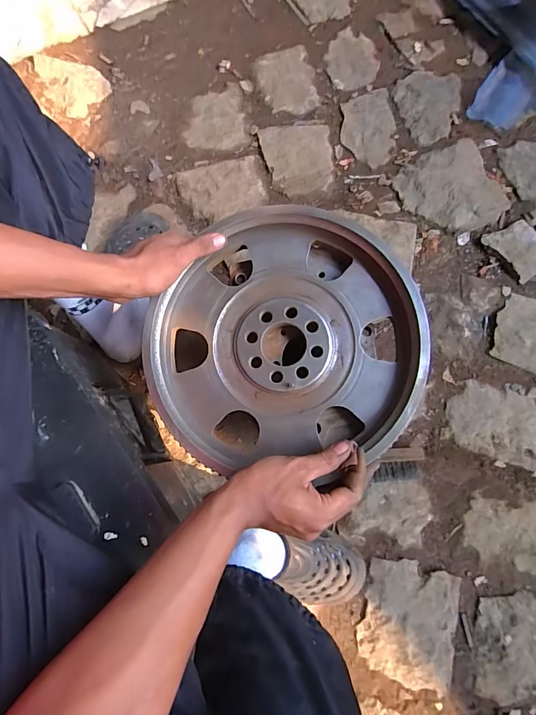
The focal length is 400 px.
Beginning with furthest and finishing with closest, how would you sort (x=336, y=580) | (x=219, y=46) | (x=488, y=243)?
(x=219, y=46) → (x=488, y=243) → (x=336, y=580)

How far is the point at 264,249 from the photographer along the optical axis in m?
0.472

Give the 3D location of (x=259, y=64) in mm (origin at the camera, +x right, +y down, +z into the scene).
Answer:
(-18, -638, 866)

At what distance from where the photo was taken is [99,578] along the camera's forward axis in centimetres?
35.2

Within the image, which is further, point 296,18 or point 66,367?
point 296,18

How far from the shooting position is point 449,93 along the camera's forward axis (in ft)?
2.742

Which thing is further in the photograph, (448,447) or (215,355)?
(448,447)

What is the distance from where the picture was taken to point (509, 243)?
76.5 cm

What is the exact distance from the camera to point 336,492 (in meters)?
0.383

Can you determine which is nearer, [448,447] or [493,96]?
[448,447]

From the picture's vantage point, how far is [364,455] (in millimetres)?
411

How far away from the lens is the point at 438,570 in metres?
0.660

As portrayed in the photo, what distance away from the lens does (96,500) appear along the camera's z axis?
45.2cm

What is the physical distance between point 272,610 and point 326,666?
7.5 centimetres

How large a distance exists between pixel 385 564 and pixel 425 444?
0.214 meters

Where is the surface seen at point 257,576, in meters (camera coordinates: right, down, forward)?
(-0.013, 0.274, 0.496)

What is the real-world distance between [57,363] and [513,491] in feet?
2.474

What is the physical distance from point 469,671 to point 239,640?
0.455 metres

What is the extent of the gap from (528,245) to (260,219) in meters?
0.597

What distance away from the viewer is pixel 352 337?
45.8cm

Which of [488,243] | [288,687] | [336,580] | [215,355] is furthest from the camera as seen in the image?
[488,243]

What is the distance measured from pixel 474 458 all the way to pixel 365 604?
0.313 metres

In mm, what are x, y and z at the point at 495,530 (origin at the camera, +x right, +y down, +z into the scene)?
(391, 297, 680)
